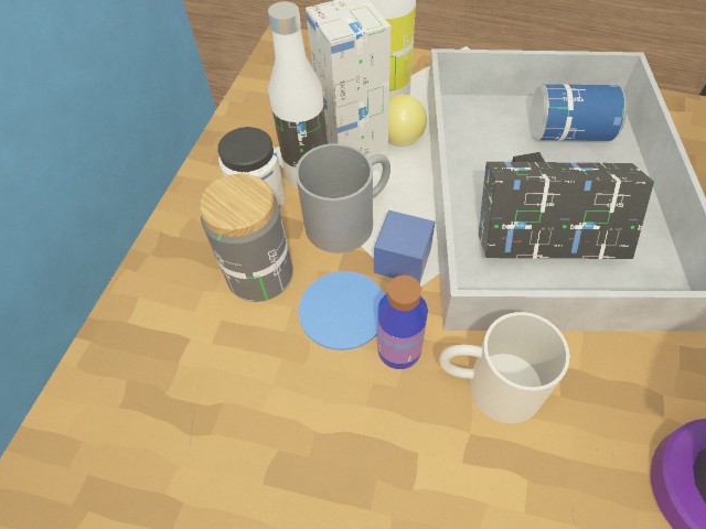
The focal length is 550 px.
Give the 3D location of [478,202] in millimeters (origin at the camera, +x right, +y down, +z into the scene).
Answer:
(162, -81, 696)

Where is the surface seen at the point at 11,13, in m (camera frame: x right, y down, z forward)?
(-0.381, -0.282, 0.644)

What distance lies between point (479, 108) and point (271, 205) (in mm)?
410

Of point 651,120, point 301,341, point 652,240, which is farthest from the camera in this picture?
point 651,120

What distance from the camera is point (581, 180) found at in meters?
0.567

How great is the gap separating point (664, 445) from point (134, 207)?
0.841m

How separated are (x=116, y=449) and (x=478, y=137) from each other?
22.87 inches

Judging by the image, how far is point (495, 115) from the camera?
786 mm

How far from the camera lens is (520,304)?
1.798ft

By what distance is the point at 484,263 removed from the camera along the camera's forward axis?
64.3 centimetres

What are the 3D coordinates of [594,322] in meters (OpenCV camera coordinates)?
(0.261, 0.062, 0.575)

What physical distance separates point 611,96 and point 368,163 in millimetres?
348

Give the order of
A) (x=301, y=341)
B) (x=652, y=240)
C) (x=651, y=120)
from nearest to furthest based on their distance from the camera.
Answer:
1. (x=301, y=341)
2. (x=652, y=240)
3. (x=651, y=120)

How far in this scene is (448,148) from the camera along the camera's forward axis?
751 mm

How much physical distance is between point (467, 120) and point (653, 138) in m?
0.251

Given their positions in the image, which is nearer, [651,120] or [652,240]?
[652,240]

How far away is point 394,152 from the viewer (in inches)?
29.68

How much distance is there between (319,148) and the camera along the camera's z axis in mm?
625

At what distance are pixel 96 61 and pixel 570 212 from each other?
2.185 feet

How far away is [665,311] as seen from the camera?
551 millimetres

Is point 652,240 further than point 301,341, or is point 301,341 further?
point 652,240

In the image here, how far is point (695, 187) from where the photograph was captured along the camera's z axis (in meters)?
0.605
